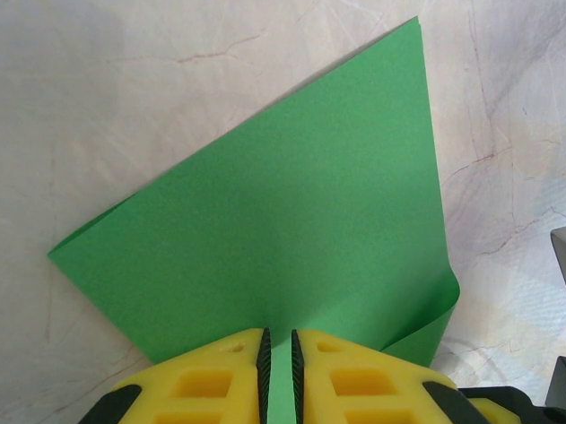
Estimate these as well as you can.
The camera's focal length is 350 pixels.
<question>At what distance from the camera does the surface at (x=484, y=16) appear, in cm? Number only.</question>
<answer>10.5</answer>
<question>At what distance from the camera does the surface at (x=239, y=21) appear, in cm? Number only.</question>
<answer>6.5</answer>
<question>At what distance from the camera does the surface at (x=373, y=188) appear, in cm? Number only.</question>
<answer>9.9</answer>
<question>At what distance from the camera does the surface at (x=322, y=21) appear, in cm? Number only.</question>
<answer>7.4</answer>
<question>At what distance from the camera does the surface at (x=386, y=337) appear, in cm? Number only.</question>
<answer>12.9</answer>
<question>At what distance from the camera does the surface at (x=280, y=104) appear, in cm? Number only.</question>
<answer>7.4</answer>
